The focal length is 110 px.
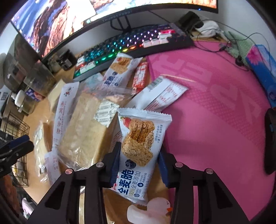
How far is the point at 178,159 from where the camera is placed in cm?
11.7

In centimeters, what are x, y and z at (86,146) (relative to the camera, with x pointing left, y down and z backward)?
(6.9, 4.1, -12.6)

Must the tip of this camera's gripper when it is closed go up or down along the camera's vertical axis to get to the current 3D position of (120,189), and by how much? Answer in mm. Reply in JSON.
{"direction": "down", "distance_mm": 41}

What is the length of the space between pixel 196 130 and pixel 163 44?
186 millimetres

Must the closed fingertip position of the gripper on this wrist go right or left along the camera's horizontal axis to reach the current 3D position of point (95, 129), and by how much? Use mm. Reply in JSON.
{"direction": "left", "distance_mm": 55}

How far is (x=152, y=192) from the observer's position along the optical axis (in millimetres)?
107

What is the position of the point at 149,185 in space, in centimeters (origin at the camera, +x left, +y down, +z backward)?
(-1.5, 8.7, -11.2)

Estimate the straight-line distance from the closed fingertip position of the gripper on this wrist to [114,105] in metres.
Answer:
0.058

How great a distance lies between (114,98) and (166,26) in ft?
0.823

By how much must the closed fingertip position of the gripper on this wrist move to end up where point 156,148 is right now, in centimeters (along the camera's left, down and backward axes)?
(-1.7, -0.5, 3.2)

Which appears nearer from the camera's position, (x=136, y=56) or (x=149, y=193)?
(x=149, y=193)

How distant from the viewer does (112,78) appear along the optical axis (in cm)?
17.0

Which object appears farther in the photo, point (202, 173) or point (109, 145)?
point (109, 145)

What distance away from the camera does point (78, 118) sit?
0.474 feet

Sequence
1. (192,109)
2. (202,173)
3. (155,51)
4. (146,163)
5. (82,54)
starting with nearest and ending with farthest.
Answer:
(202,173) < (146,163) < (192,109) < (155,51) < (82,54)

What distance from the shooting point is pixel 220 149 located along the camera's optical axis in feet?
0.342

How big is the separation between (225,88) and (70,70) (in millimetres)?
446

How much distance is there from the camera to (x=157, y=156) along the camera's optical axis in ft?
0.324

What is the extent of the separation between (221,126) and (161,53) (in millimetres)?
187

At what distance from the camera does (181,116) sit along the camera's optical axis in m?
0.137

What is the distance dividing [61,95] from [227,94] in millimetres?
315

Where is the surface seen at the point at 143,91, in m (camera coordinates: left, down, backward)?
(-0.009, -0.035, -0.150)

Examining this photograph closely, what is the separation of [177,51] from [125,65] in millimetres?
122

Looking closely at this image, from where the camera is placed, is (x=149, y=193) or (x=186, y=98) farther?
(x=186, y=98)

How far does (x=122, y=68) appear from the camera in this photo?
0.581 feet

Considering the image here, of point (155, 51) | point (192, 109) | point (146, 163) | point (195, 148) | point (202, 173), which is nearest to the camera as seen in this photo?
point (202, 173)

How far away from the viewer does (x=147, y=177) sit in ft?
0.307
